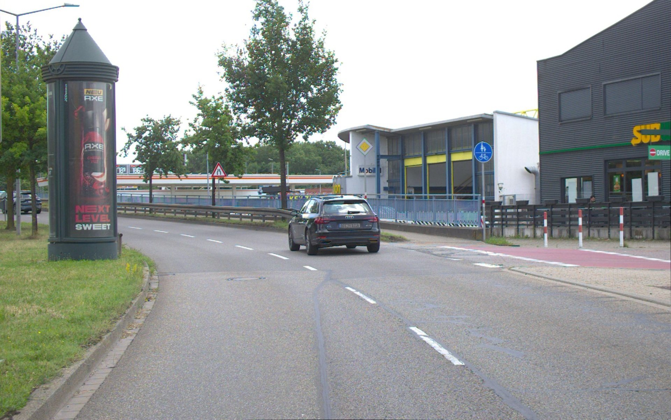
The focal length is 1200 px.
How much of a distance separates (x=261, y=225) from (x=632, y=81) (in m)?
18.0

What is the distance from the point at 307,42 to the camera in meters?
48.6

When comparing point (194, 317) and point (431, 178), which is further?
point (431, 178)

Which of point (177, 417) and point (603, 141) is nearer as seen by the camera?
point (177, 417)

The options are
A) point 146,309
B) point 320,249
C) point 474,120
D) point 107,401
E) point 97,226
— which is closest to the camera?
point 107,401

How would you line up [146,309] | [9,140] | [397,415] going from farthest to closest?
1. [9,140]
2. [146,309]
3. [397,415]

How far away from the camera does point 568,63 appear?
49.2 meters

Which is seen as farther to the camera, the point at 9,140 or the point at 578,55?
the point at 578,55

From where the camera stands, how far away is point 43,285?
20678 millimetres

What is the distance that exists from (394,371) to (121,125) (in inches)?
684

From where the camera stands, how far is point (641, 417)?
8.11m

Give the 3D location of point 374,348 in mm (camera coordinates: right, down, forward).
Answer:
(421, 1445, 12234)

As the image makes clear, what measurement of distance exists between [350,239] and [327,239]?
57 cm

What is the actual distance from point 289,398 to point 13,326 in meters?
5.00

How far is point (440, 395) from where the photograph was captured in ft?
30.6

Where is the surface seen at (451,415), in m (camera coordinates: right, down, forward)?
(0.83, 1.47, 8.43)

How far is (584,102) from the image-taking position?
48308 millimetres

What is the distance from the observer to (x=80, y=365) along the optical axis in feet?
32.7

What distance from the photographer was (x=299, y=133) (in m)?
49.5

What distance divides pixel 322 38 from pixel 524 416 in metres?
41.5

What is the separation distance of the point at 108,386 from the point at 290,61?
40.2m

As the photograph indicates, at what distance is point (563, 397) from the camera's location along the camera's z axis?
29.7 ft

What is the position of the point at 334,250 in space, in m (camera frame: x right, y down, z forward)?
(0.04, 1.05, 28.22)
